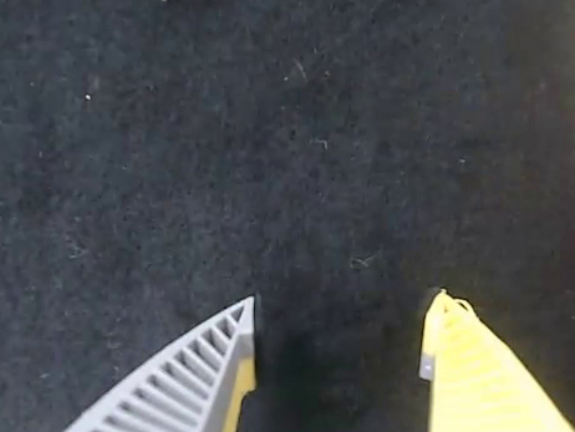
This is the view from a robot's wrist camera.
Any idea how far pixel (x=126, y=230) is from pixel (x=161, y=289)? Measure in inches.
0.6 inches.

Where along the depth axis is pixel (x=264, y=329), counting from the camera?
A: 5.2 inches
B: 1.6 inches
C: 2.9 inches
A: 5.2 inches

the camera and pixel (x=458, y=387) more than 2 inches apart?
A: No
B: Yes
B: Yes

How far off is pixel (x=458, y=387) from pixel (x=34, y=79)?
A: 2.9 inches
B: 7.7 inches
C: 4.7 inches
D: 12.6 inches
C: 4.7 inches

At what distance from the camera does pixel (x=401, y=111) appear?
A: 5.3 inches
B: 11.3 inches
A: 5.3 inches

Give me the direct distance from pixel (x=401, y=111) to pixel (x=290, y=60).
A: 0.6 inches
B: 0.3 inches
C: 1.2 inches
C: 1.2 inches

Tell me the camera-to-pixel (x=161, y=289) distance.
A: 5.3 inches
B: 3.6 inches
A: 5.3 inches

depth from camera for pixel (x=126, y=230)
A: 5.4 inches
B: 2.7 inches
A: 5.4 inches

